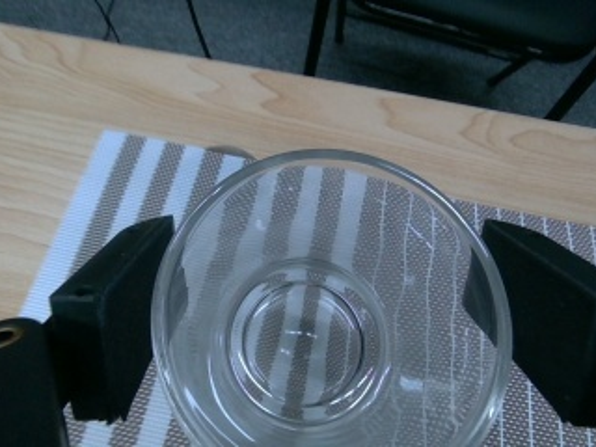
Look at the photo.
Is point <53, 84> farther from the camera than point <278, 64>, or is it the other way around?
point <278, 64>
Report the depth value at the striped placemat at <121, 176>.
22 cm
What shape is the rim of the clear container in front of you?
The rim of the clear container is round.
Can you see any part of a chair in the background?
Yes, part of a dark chair is visible beyond the table.
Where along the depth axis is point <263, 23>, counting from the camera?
103 cm
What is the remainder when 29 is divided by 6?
The remainder is 5.
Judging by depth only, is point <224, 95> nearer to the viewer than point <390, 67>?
yes
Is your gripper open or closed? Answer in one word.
Open
